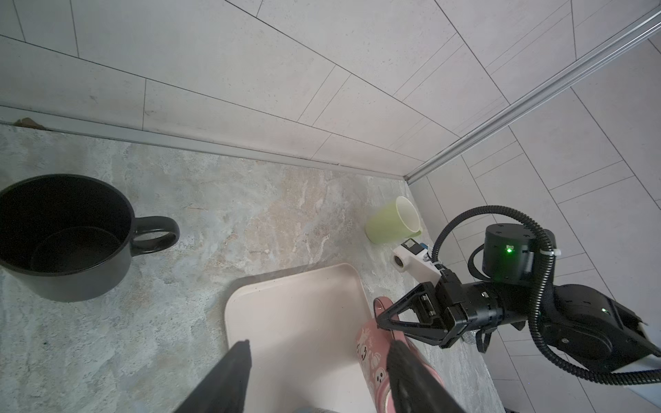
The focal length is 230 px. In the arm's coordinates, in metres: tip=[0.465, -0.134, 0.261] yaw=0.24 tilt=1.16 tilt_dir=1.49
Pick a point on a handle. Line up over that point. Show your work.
Handle: at (148, 224)
Spot straight below the gripper: (192, 370)
Offset right in the image ≈ -0.086 m
Offset up in the image ≈ 0.107 m
Image right, in the arm's axes = (cos(yaw), sin(yaw)) = (cos(0.24), sin(0.24)) = (0.971, 0.238)
Image up, in the arm's axes = (-sin(yaw), cos(yaw)) = (-0.238, 0.971)
Move = offset right × image right + offset up × image up = -0.086 × (0.971, 0.238) + 0.107 × (-0.238, 0.971) = (-0.109, 0.083) m
New position = tip + move = (0.465, -0.134) + (-0.109, 0.083) = (0.356, -0.051) m
Length of the move = √((-0.109)² + 0.083²) = 0.137 m
Lined up to begin with (within 0.02 m)? 0.137 ≥ 0.02, so no
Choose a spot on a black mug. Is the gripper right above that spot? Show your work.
Black mug: at (72, 227)
Spot straight below the gripper: (192, 370)
Offset right in the image ≈ -0.152 m
Offset up in the image ≈ 0.115 m
Image right, in the arm's axes = (cos(yaw), sin(yaw)) = (cos(0.24), sin(0.24)) = (0.971, 0.238)
Image up, in the arm's axes = (-sin(yaw), cos(yaw)) = (-0.238, 0.971)
Move = offset right × image right + offset up × image up = -0.152 × (0.971, 0.238) + 0.115 × (-0.238, 0.971) = (-0.175, 0.075) m
New position = tip + move = (0.465, -0.134) + (-0.175, 0.075) = (0.290, -0.059) m
Length of the move = √((-0.175)² + 0.075²) = 0.190 m
Lined up (within 0.02 m)? 0.190 ≥ 0.02, so no
